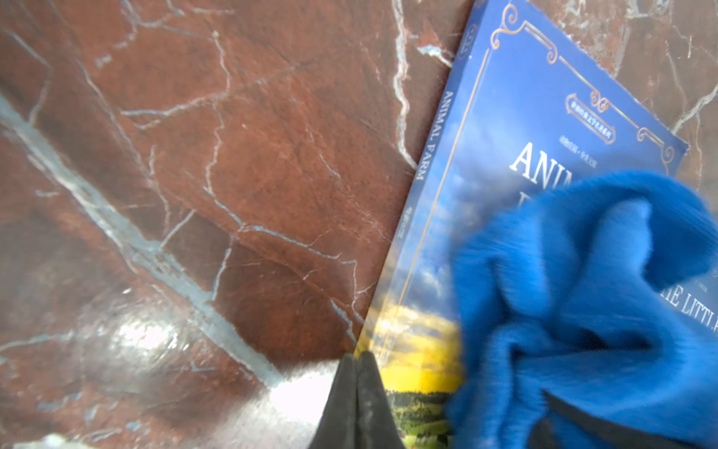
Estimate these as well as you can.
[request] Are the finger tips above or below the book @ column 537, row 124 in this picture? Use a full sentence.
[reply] The finger tips appear below the book @ column 537, row 124 in the picture.
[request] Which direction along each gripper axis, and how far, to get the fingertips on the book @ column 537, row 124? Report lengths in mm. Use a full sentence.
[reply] Along the gripper's own axes, the book @ column 537, row 124 is offset from the fingertips by 81 mm to the right, 74 mm up and 57 mm forward.
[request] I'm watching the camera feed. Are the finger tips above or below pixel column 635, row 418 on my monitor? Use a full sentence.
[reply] In the photo, the finger tips are above pixel column 635, row 418.
